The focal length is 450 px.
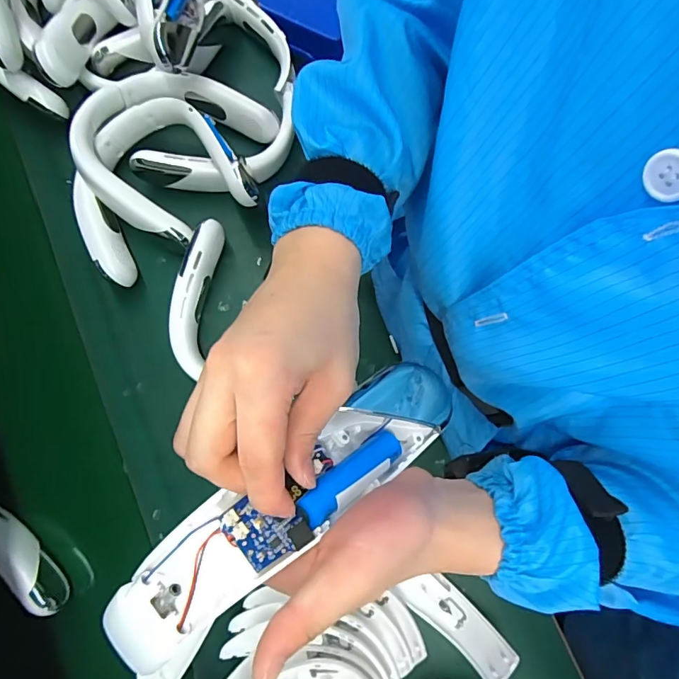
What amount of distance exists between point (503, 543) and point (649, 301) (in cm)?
12.6

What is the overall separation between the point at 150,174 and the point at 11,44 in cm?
22.4

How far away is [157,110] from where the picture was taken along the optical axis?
1.806ft

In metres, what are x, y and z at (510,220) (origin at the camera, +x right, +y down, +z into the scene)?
(0.097, -0.068, 0.255)

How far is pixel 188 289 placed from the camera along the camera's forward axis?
524 millimetres

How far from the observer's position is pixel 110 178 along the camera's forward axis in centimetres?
52.9

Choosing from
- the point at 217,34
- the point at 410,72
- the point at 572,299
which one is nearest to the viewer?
the point at 572,299

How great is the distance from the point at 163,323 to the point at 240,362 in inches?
16.97

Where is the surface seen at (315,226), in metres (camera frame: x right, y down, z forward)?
(-0.013, -0.060, 0.236)

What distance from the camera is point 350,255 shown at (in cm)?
23.5

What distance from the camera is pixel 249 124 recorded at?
58.3cm

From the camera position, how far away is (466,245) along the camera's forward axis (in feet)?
0.892

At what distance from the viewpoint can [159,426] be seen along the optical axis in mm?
538

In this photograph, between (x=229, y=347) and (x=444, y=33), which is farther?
(x=444, y=33)

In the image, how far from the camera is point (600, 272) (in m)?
0.196

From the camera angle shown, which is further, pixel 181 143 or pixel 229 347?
pixel 181 143

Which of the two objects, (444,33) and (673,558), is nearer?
(673,558)

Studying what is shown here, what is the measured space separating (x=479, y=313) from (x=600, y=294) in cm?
8.4

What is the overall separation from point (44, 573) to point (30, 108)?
0.582 metres

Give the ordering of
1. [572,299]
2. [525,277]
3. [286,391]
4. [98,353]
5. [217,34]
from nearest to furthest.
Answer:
[286,391] < [572,299] < [525,277] < [98,353] < [217,34]

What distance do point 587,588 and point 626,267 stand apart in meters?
0.152

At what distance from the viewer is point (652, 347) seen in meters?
0.184

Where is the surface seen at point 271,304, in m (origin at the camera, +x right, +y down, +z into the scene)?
(-0.032, -0.017, 0.210)
